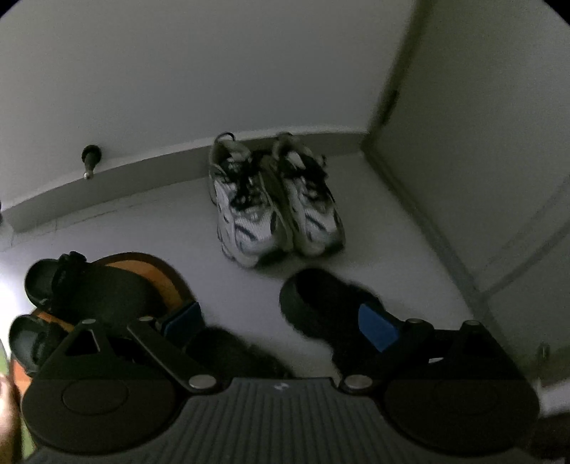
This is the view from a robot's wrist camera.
### How far from the surface at [209, 137] is the surface at [488, 391]? Tell me briefly.
My estimate is 46.8 centimeters.

### So which is further, the surface at [209, 137] or the surface at [403, 341]? Tell me briefly.
The surface at [209, 137] is more distant.

### Okay, the surface at [151, 357] versus the surface at [131, 445]: which one's closer to the camera? Tell me briefly.
The closer one is the surface at [131, 445].

### Depth to the surface at [387, 389], please. Tell me briefly.
I'd say 5.1 centimeters.

### Does the gap between the lens and the surface at [488, 391] exceed 2 centimeters?
yep

